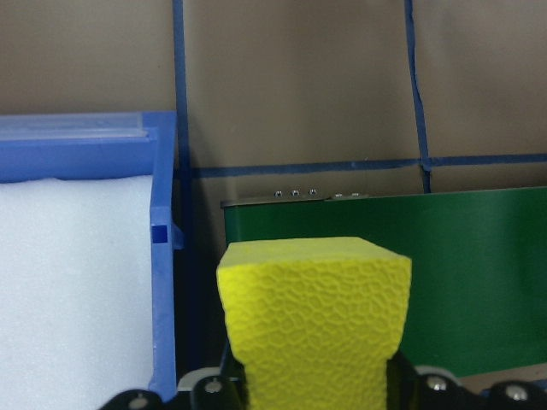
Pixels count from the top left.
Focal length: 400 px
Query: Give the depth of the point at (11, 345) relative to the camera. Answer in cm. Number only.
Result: 30.1
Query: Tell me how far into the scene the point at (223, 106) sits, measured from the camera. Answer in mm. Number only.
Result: 385
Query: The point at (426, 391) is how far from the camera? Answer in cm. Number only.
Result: 10.4
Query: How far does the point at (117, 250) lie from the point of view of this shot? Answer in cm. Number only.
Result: 32.2
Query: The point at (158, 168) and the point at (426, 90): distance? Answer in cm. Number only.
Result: 30.2
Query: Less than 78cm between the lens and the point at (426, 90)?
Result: Yep.
